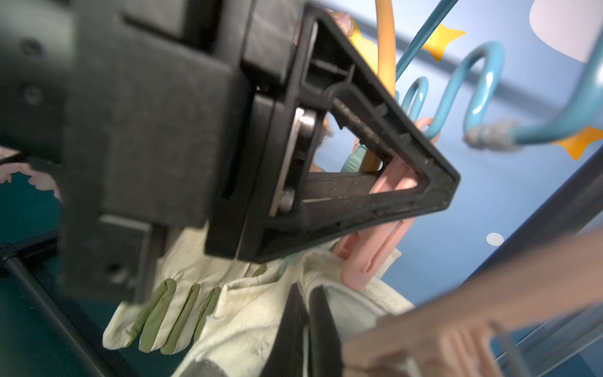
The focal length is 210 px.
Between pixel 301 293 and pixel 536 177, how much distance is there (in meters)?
0.491

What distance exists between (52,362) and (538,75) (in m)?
0.850

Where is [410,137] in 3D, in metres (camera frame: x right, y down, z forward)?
(0.037, -0.013, 0.071)

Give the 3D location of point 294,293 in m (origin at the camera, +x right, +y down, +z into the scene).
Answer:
(-0.003, 0.046, 0.091)

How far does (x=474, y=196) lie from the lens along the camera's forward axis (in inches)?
15.80

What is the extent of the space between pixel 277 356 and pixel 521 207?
1.673 ft

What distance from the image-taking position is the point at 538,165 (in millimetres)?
358

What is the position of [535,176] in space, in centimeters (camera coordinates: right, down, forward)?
(40.3, -0.2, 36.3)

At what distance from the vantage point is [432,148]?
7.3 cm

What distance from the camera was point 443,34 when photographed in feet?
1.167

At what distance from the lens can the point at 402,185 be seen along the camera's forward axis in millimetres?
88

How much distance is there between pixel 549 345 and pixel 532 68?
1.472ft

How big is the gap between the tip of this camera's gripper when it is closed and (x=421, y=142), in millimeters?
77

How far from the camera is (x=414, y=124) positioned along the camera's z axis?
67 millimetres

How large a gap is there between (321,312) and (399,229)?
0.046 meters

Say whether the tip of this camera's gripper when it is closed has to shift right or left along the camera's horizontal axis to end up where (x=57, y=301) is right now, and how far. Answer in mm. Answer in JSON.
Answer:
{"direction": "left", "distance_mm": 422}

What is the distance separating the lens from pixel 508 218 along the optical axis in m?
0.387

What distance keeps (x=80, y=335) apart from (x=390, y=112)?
1.762 ft

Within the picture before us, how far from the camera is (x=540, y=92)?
0.335 metres

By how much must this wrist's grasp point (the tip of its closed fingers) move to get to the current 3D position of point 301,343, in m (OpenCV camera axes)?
(-0.001, 0.000, -0.026)

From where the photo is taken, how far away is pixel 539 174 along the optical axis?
0.360 meters

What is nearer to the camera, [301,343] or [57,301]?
[301,343]

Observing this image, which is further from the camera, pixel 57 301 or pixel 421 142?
pixel 57 301
